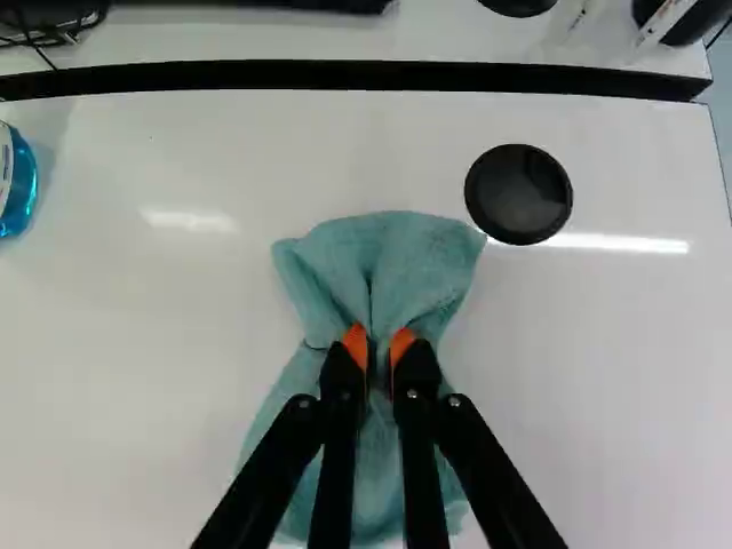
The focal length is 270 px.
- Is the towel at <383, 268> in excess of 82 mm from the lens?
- yes
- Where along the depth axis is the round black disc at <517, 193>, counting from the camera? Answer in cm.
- Its depth is about 22.9 cm.
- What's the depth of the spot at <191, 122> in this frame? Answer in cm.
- The camera is 24.3 cm from the spot at <191, 122>.
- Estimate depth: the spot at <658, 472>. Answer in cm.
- It's about 19.5 cm away.
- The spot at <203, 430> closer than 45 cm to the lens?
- yes
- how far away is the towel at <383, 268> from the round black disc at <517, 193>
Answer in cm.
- Estimated: 14.1 cm.
